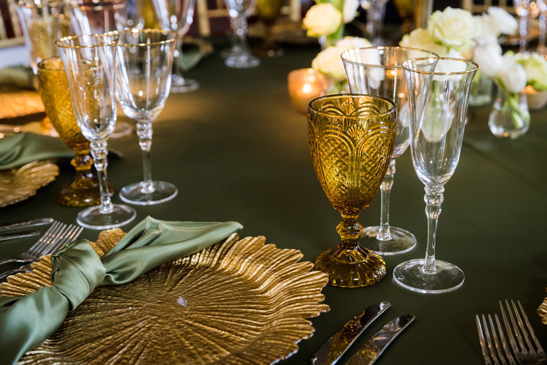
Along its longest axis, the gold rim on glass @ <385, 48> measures 92 mm.
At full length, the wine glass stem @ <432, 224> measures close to 81 mm.
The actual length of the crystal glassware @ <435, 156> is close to 217 mm.
